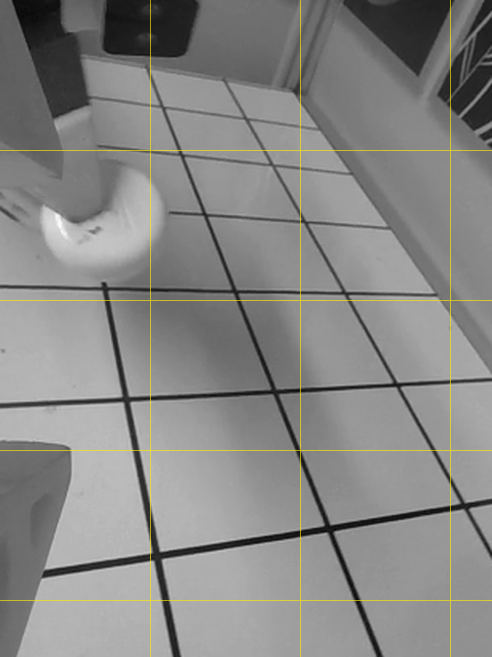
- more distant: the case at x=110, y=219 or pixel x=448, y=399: Pixel x=448, y=399.
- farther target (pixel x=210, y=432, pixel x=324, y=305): Pixel x=324, y=305.
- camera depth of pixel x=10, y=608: 7 cm.
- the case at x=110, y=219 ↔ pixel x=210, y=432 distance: 18 cm.
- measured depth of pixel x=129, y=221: 25 cm.
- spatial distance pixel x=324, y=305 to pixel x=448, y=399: 12 cm.
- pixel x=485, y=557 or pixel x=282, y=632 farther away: Pixel x=485, y=557.
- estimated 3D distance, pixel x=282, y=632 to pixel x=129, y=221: 21 cm.
